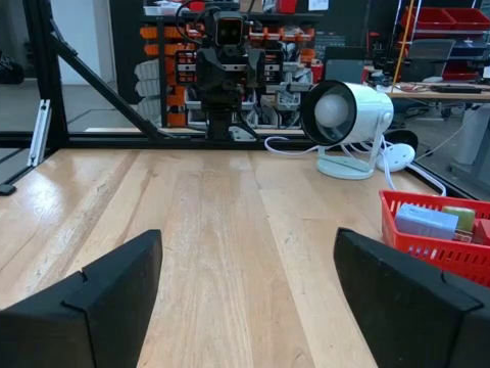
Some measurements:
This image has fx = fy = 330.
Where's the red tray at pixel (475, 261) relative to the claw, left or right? Pretty sure it's right.
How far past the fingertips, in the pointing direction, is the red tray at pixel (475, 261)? Around 6.6 in forward.
